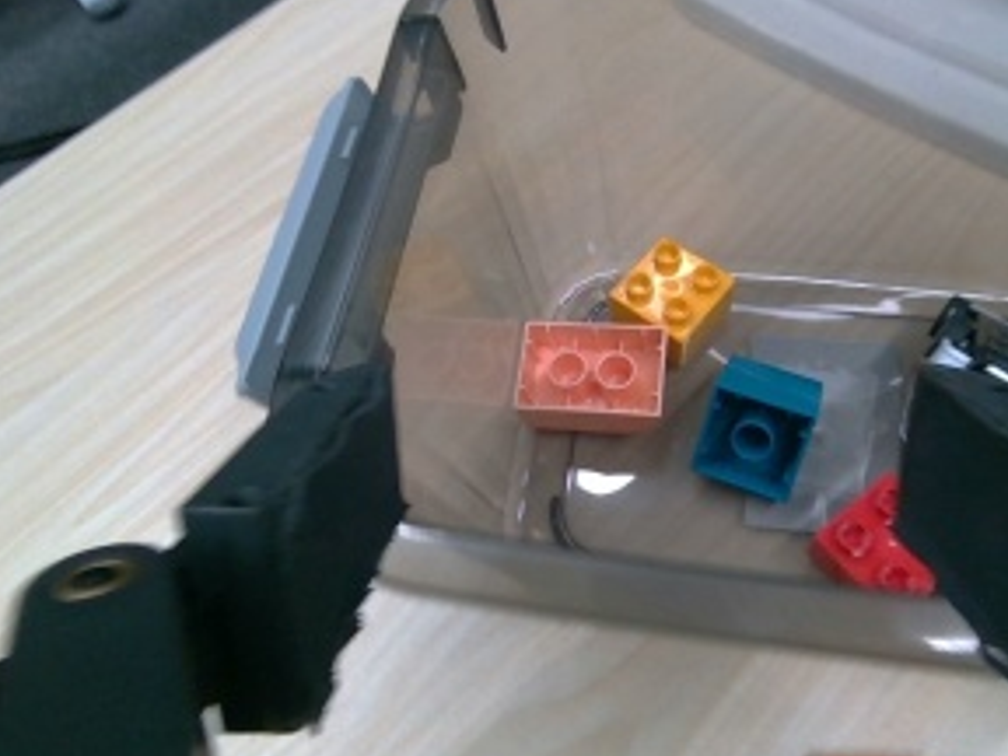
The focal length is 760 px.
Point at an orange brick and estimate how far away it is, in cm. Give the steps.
Pixel: (677, 299)
Endpoints: (639, 263), (711, 330)
Size in pixels = sqrt((711 - 639)**2 + (330 - 263)**2) = 98 px
Real size ~ 3.4 cm
Distance = focal length * real size / size in pixels = 760 * 3.4 / 98 = 26.4 cm
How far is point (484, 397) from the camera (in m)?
0.23
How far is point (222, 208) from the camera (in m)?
0.33
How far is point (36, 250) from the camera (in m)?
0.33
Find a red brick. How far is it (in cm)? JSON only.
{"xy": [866, 544], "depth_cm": 21.6}
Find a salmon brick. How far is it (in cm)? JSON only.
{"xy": [593, 376], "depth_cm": 25.1}
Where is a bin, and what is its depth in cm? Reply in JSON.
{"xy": [425, 180], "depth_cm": 18.2}
